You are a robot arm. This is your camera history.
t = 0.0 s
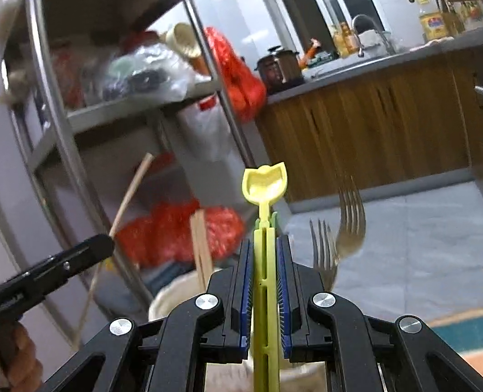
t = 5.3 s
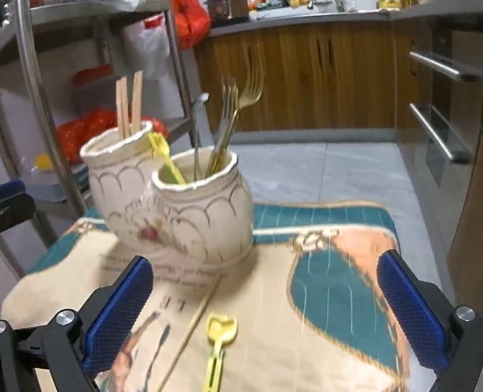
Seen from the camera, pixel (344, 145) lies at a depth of 1.57 m.
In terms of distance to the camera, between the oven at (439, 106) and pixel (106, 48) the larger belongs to pixel (106, 48).
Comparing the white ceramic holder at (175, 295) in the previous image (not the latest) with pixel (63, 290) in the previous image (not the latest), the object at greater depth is pixel (63, 290) in the previous image (not the latest).
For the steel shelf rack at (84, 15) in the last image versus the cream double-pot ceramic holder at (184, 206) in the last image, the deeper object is the steel shelf rack.
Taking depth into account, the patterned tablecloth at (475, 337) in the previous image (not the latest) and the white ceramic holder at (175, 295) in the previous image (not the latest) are 0.29 m apart.
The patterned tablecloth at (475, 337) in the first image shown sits 0.17 m from the camera.
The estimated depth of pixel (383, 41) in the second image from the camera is 1.18 m.
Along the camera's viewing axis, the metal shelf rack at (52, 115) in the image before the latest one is 0.41 m out.
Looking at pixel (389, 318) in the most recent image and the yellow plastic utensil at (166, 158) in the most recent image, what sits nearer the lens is pixel (389, 318) in the most recent image.
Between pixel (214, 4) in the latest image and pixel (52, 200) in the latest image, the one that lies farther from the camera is pixel (214, 4) in the latest image.
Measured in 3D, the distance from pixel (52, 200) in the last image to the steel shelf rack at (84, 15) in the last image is 0.43 m.
